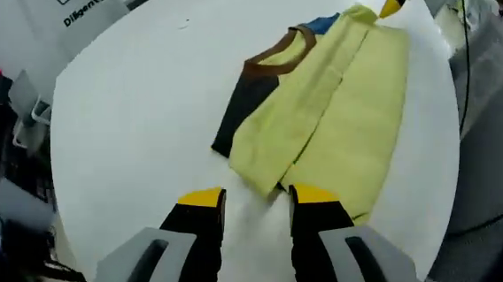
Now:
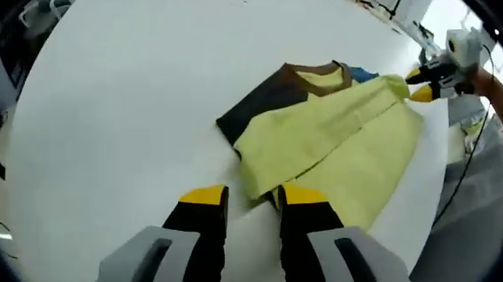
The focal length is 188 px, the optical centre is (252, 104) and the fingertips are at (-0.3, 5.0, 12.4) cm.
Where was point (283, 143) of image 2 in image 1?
[271, 138]
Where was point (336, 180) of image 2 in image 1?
[335, 146]
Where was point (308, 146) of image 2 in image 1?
[295, 128]
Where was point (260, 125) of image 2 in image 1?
[244, 133]
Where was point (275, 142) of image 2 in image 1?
[264, 141]
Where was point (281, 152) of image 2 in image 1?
[272, 147]
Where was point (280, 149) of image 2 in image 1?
[270, 145]
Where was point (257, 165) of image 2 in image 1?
[255, 171]
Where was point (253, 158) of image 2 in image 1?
[249, 167]
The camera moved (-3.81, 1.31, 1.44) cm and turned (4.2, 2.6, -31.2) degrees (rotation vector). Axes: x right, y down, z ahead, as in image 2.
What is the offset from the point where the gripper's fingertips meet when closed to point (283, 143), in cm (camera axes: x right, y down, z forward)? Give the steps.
Match in image 1: (271, 138)
Lens distortion: small
Without the rotation = (271, 138) rotated by (-4.2, -2.6, 31.2) degrees = (239, 154)
Shift in x = 239 - 283 = -44 px
Pixels from centre = 239 - 252 = -13 px
Depth = (focal length · move right - pixels from centre · move ahead) / shift = (188 · (-3.81) - (-13) · 1.44) / (-44) = (-716.28 - (-18.72)) / (-44) = -697.56 / (-44) = 15.9 cm
Right of the camera ≈ 2.7 cm
Down from the camera ≈ 3.4 cm
Offset = (right, down, depth) - fingertips = (2.7, 3.4, 15.9) - (-0.3, 5.0, 12.4) = (3.0, -1.6, 3.5) cm
If I closed now, would that point be between the fingertips? no
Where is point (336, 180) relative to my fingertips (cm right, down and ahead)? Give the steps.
Match in image 1: (335, 146)
Lens distortion: too large to triangulate
Depth ≈ 15.5 cm
Right of the camera ≈ 8.0 cm
Down from the camera ≈ 7.2 cm
Offset = (right, down, depth) - fingertips = (8.0, 7.2, 15.5) - (-0.3, 5.0, 12.4) = (8.3, 2.2, 3.1) cm
If I closed now, would that point be between the fingertips? no
